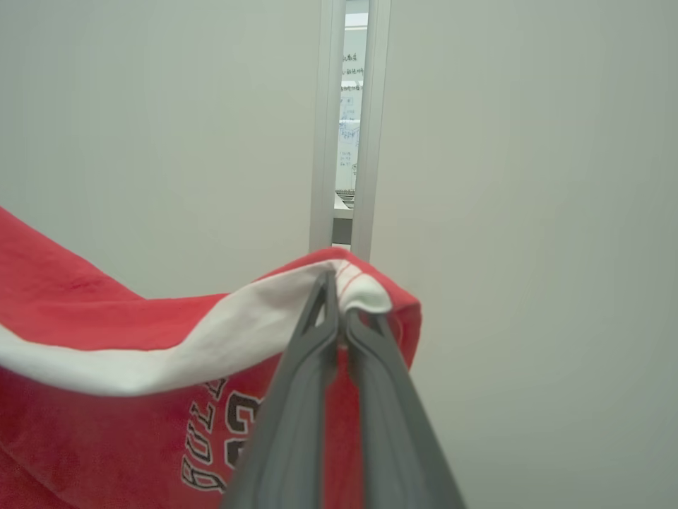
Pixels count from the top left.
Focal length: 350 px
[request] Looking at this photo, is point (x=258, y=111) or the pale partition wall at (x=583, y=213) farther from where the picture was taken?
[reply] Point (x=258, y=111)
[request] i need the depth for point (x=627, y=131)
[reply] 475 mm
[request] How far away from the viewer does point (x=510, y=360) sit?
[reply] 534 mm
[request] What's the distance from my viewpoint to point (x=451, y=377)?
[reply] 555 mm
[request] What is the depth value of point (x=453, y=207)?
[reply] 532 mm
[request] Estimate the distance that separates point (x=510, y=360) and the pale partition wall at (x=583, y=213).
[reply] 238 mm
